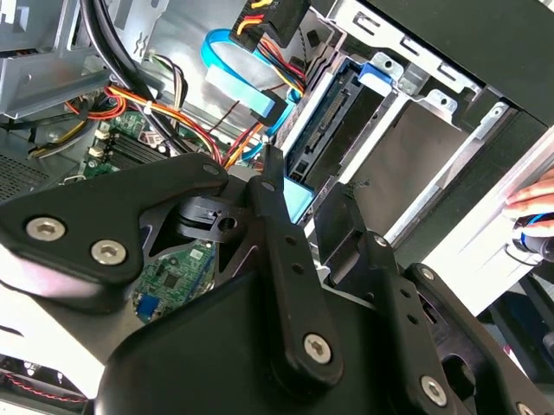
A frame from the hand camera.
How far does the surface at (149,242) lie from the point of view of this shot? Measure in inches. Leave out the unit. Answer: 3.8
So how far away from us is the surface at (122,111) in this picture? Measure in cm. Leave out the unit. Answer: 29.1
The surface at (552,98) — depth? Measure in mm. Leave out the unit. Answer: 157
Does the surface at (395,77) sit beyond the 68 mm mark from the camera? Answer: Yes.
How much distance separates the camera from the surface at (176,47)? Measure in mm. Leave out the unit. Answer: 310
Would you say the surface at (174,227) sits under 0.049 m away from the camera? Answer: No.
